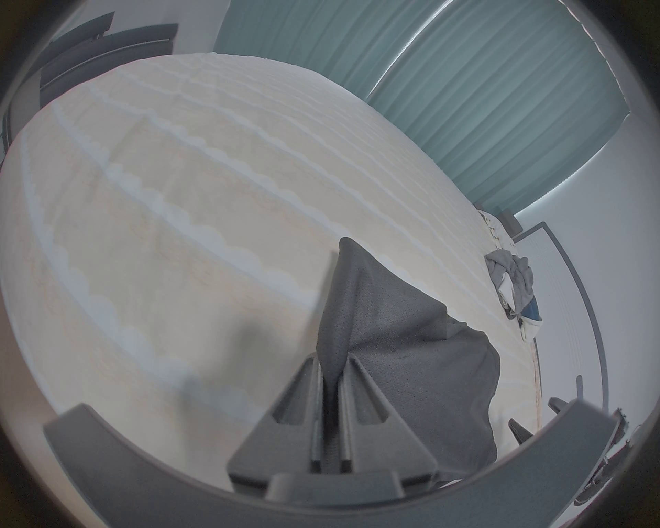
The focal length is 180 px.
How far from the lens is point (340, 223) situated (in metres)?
0.174

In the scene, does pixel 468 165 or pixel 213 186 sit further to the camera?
pixel 468 165

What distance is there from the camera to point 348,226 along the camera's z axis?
0.585 feet

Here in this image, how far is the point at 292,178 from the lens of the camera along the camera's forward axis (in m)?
0.169

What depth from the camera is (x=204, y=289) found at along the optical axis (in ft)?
0.294

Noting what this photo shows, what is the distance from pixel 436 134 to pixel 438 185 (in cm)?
94.8

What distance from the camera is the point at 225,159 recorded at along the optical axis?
0.138 m

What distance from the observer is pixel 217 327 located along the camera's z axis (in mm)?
85

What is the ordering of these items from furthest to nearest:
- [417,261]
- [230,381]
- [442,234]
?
[442,234]
[417,261]
[230,381]

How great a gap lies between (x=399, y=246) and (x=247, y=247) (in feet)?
0.570

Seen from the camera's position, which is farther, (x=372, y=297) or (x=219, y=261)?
(x=372, y=297)

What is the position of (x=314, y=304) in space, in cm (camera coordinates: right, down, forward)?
(-1.0, 2.8, 12.2)

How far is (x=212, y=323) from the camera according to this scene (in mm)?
84

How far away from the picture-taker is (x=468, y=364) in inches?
6.36

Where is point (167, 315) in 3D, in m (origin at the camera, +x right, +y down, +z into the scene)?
(-0.085, 0.027, 0.073)

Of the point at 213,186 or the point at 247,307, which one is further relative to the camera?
the point at 213,186

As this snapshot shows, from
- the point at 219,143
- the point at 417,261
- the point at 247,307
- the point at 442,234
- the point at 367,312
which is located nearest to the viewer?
the point at 247,307

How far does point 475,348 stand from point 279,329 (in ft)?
0.817

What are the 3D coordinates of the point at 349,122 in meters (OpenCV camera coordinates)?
(0.053, -0.357, 0.378)

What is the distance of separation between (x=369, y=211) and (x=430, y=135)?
1.481m

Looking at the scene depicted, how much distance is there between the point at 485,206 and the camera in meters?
1.339

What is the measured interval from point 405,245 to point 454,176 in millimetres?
1602
